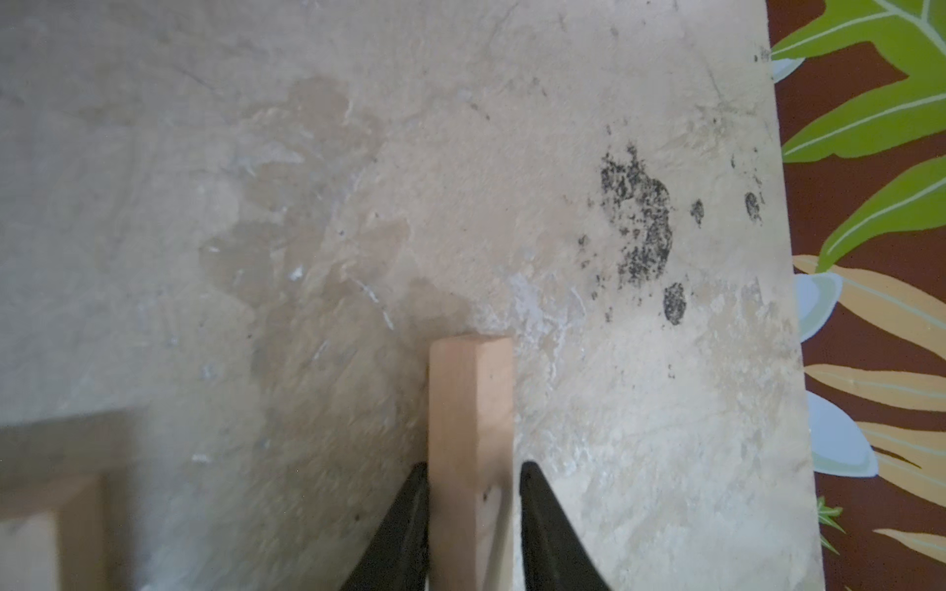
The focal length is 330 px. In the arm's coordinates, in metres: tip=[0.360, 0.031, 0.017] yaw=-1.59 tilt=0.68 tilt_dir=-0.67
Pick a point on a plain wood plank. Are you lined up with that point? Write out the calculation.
Plain wood plank: at (471, 559)
Spot straight below the gripper: (468, 483)
Offset right in the picture ≈ -0.007 m
Offset up in the picture ≈ -0.008 m
Picture right, in the arm's axes = (cos(yaw), sin(yaw)) = (cos(-1.59), sin(-1.59)) = (-0.019, -1.000)
Picture up, in the arm's axes = (-sin(yaw), cos(yaw)) = (1.000, -0.019)
Move = offset right * picture right + offset up * picture up = -0.007 * (-0.019, -1.000) + (-0.008) * (1.000, -0.019) = (-0.008, 0.007) m
New position = tip + move = (0.360, 0.031) + (-0.008, 0.007) = (0.352, 0.038) m
Distance to move = sqrt((-0.008)^2 + 0.007^2) = 0.011 m
Lined up (within 0.02 m)? 0.011 < 0.02, so yes
